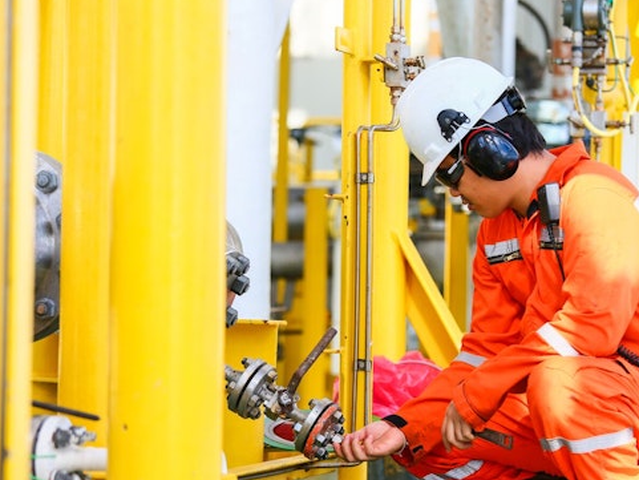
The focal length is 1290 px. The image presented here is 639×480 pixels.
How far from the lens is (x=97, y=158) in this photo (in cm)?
254

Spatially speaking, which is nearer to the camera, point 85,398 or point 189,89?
point 189,89

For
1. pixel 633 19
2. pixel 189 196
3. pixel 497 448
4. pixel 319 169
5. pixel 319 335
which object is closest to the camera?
pixel 189 196

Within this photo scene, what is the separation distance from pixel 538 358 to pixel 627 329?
33cm

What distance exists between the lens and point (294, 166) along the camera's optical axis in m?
15.8

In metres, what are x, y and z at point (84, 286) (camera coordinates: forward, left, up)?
(2.56, 0.46, -0.09)

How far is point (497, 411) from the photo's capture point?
355 cm

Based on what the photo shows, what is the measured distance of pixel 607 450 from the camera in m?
3.09

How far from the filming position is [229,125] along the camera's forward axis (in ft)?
15.4

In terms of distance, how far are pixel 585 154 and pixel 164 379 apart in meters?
1.72

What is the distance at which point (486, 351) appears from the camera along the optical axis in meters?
3.75

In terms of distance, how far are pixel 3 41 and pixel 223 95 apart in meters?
0.46

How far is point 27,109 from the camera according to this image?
185cm

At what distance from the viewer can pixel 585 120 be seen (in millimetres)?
5121

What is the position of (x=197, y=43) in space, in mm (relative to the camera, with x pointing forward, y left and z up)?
(2175, 205, 330)

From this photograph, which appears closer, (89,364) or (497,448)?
(89,364)

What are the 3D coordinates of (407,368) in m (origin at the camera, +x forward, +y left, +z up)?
(4.45, -0.30, -0.44)

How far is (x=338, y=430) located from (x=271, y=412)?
294 millimetres

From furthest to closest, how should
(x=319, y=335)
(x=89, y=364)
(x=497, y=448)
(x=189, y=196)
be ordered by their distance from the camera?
(x=319, y=335)
(x=497, y=448)
(x=89, y=364)
(x=189, y=196)

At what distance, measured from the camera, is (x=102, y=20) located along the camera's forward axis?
262cm

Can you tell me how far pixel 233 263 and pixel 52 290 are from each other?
1.39 ft

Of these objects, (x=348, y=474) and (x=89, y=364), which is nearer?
(x=89, y=364)

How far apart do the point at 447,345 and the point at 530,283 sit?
51.9 inches
